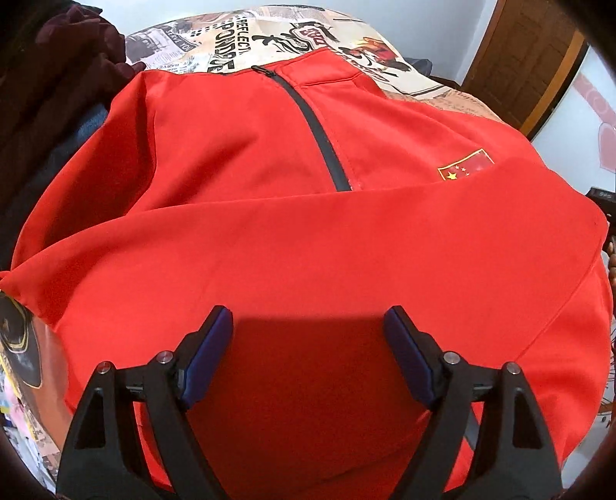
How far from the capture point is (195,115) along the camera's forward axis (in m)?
0.128

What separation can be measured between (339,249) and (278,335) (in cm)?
5.2

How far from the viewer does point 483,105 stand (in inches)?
9.47

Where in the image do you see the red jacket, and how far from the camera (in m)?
(293,239), 0.121 m

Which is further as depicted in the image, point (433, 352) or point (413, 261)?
point (413, 261)

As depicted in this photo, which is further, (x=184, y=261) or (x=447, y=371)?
(x=184, y=261)

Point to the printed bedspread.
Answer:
[239, 42]

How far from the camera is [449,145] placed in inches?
6.40

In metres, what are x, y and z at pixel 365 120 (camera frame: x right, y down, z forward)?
(0.046, -0.105, 0.170)

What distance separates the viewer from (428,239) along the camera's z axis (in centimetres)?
12.3

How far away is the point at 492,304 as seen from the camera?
0.339ft

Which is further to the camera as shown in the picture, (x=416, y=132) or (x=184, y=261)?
(x=416, y=132)

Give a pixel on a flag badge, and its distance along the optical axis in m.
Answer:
(467,165), 0.154 m

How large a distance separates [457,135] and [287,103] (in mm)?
153

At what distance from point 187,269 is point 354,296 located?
8.4 cm

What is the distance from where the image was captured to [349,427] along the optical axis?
0.084 m

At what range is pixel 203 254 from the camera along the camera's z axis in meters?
0.112

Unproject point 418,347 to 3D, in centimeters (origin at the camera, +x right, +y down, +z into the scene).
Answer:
(4.1, 3.7, 7.6)

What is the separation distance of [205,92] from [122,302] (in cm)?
14.8

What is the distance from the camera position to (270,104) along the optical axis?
15.3cm

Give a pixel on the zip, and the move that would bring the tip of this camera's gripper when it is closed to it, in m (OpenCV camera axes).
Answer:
(316,131), offset (0.006, -0.119, 0.025)
